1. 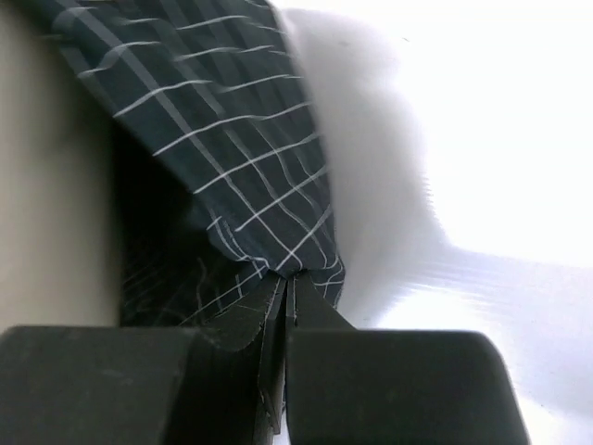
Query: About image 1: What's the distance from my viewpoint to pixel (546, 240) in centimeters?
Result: It's roughly 18.7 centimetres from the lens.
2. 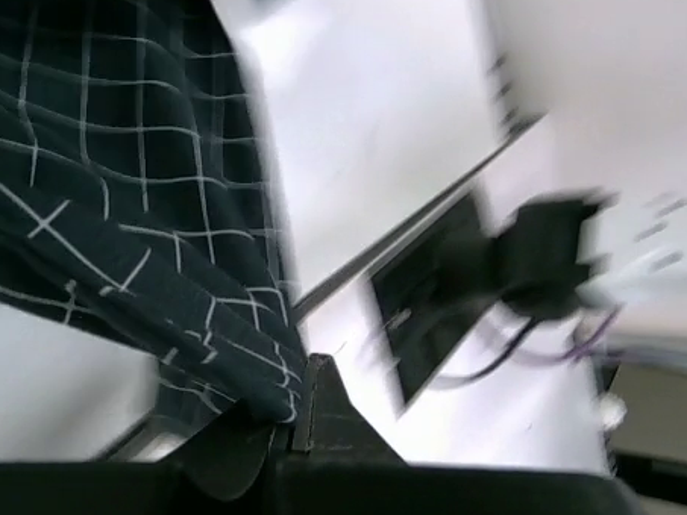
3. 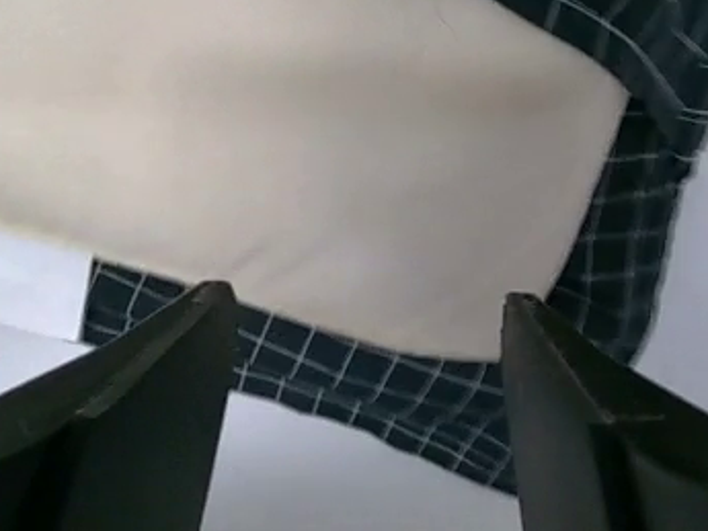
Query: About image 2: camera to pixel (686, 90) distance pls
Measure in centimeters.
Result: It's 61.2 centimetres away.
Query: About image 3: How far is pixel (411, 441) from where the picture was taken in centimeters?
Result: I'd say 36.2 centimetres.
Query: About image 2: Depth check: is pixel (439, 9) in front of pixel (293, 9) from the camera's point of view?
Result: Nope.
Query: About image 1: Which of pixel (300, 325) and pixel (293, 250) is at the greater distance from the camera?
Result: That's pixel (293, 250).
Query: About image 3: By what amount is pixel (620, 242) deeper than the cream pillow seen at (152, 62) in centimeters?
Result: Depth difference is 9.5 centimetres.
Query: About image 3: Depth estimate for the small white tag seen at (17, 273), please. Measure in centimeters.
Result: 31.7 centimetres, roughly.
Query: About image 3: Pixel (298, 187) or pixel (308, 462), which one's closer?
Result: Pixel (298, 187) is the nearer one.
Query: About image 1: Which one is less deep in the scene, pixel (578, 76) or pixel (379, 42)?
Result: That's pixel (578, 76).
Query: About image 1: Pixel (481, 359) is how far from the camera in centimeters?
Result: Estimated at 3.2 centimetres.
